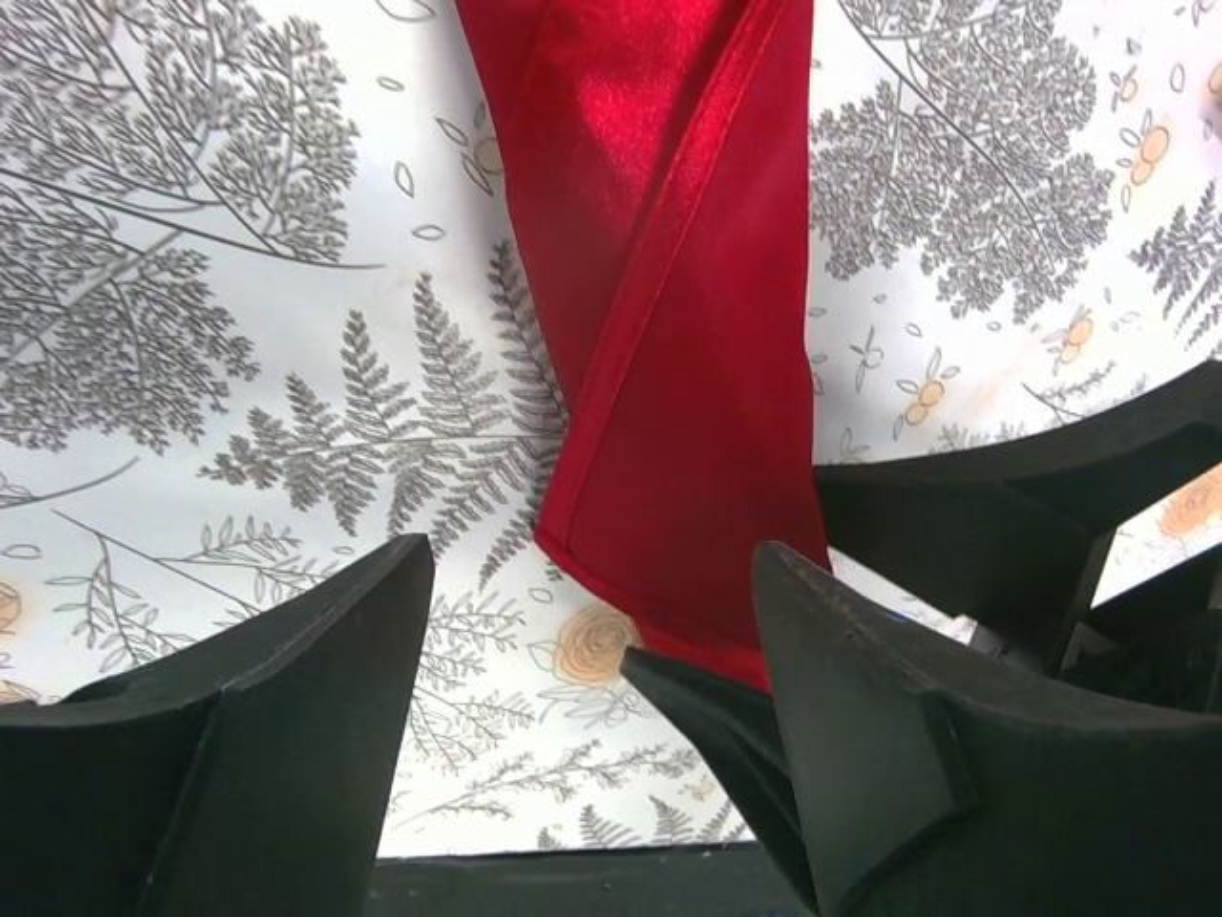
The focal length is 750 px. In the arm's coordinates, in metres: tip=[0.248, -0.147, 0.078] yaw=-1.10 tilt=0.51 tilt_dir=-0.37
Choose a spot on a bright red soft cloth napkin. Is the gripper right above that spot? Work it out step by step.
Bright red soft cloth napkin: at (652, 115)
Spot straight below the gripper: (503, 423)
Error right in the picture: about 0.034 m
Error up in the picture: about 0.075 m
Picture right, in the arm's axes = (cos(yaw), sin(yaw)) = (cos(-1.10), sin(-1.10)) = (0.454, -0.891)
Picture up, in the arm's axes = (-sin(yaw), cos(yaw)) = (0.891, 0.454)
Move = error right * picture right + error up * picture up = 0.034 * (0.454, -0.891) + 0.075 * (0.891, 0.454) = (0.082, 0.004) m
Goal = tip + move = (0.248, -0.147) + (0.082, 0.004) = (0.330, -0.143) m
Distance to move = sqrt(0.082^2 + 0.004^2) = 0.082 m
Lined up (within 0.02 m)? 0.082 >= 0.02, so no
